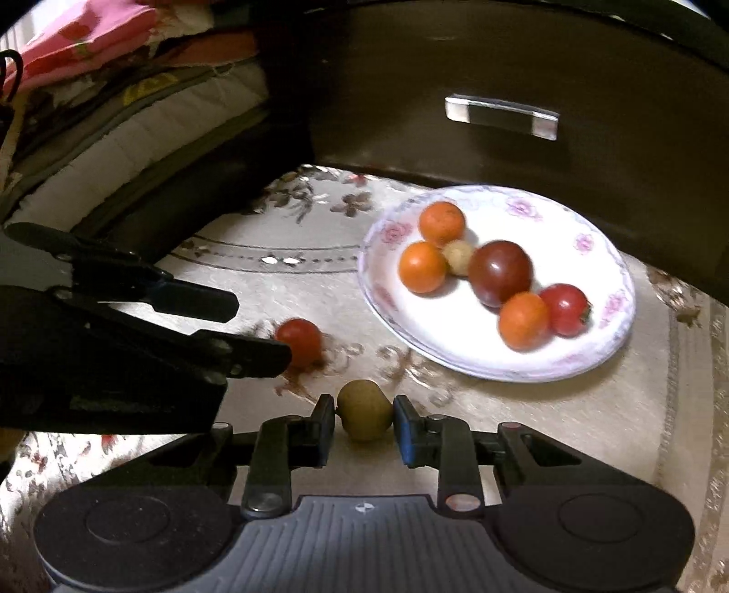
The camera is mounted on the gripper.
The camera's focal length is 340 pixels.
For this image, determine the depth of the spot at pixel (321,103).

about 30.8 centimeters

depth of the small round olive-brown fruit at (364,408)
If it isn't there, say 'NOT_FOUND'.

about 13.0 centimeters

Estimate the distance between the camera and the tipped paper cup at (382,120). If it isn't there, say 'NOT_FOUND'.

NOT_FOUND

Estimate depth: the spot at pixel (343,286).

about 24.2 centimeters

